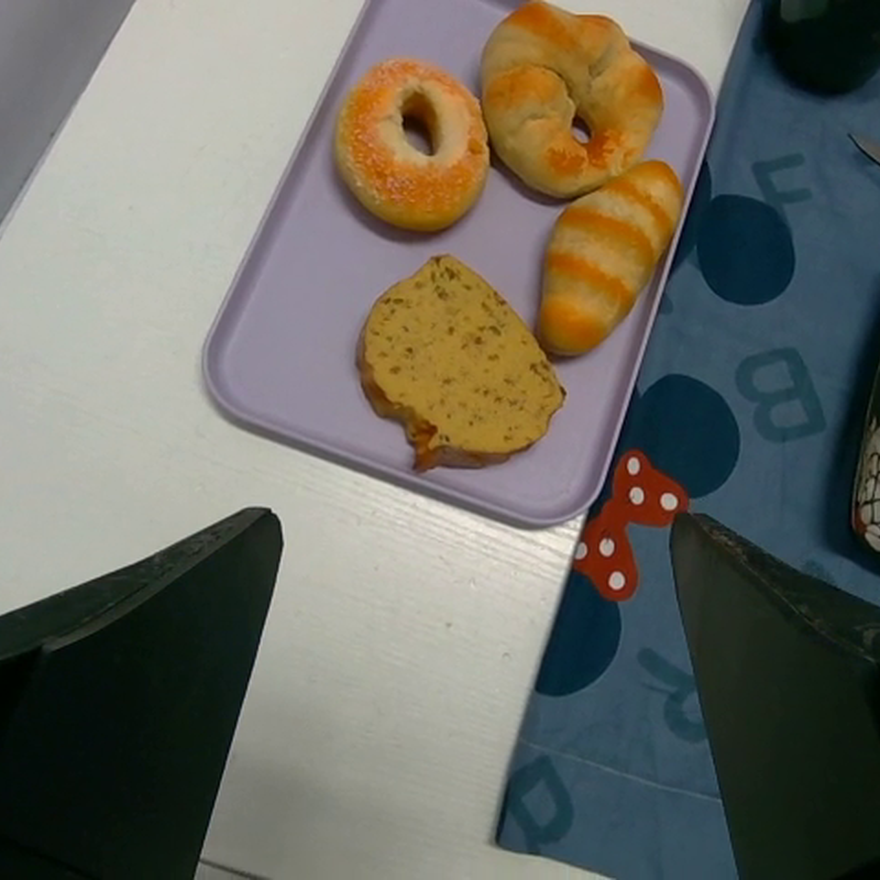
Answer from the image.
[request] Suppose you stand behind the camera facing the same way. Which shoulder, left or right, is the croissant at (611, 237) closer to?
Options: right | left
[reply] right
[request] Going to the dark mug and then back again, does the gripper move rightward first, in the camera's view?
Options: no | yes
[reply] yes
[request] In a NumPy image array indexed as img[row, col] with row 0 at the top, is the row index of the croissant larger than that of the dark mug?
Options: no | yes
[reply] yes
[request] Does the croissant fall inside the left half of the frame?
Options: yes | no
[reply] no
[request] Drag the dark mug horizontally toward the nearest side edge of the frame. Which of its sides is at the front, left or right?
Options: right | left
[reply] right
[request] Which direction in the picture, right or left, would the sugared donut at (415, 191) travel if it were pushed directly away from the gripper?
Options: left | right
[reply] left
